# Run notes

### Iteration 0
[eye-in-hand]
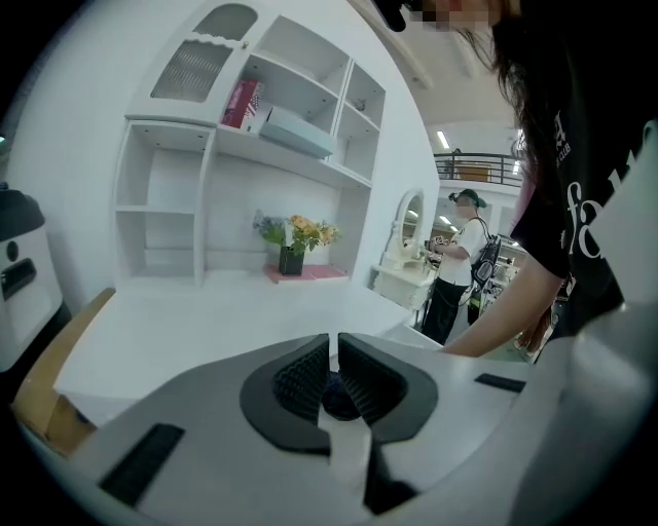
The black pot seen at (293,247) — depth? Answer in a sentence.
It's about 0.598 meters away.
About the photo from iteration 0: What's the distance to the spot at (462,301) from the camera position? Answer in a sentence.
It's about 1.107 meters away.
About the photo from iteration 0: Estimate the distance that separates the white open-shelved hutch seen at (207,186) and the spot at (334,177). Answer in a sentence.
I get 0.534 meters.

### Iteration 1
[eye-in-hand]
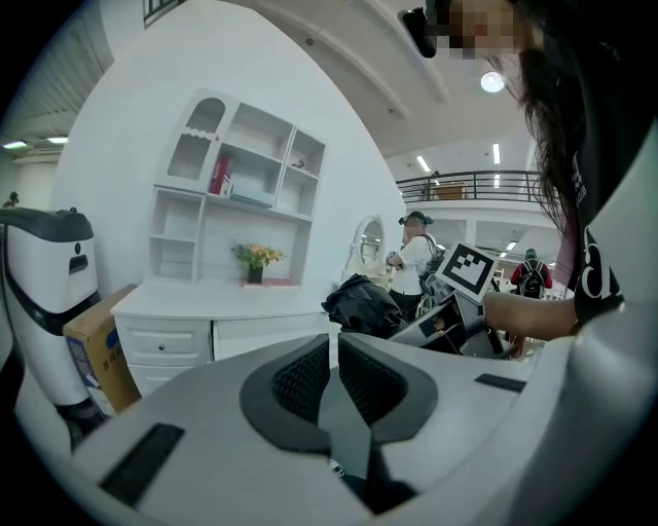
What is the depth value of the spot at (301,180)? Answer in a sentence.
It's about 1.101 meters away.
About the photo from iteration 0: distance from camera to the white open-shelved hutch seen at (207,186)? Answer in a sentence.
Its depth is about 0.406 meters.
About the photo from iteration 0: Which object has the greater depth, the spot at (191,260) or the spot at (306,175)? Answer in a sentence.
The spot at (306,175) is more distant.
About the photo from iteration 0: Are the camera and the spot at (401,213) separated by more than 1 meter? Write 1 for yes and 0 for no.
1
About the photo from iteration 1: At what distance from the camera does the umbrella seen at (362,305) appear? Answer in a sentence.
It's 0.218 meters away.
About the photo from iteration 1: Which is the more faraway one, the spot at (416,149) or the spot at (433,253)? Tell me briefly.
Farther: the spot at (416,149)
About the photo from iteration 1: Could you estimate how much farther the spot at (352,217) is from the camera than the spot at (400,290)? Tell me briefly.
Around 0.255 meters deeper.
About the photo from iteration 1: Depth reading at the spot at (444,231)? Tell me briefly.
Estimated at 3.628 meters.
